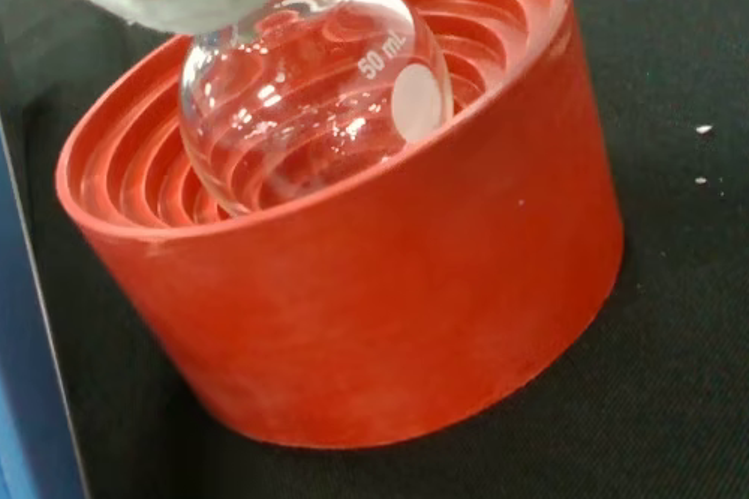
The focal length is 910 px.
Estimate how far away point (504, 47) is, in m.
0.16
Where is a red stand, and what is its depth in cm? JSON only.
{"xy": [360, 267], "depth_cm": 13.0}
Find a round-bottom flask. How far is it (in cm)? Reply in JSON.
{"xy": [312, 84], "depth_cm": 14.6}
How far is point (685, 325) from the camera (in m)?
0.15
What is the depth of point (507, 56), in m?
0.15
